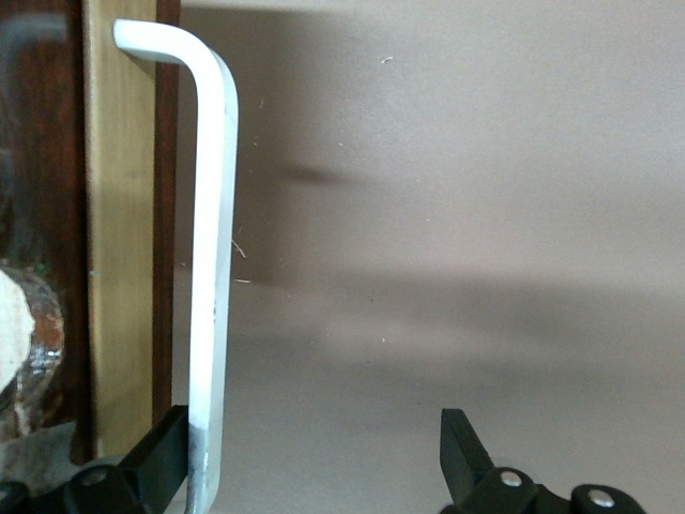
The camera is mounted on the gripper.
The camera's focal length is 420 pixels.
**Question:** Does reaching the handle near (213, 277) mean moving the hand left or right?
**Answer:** left

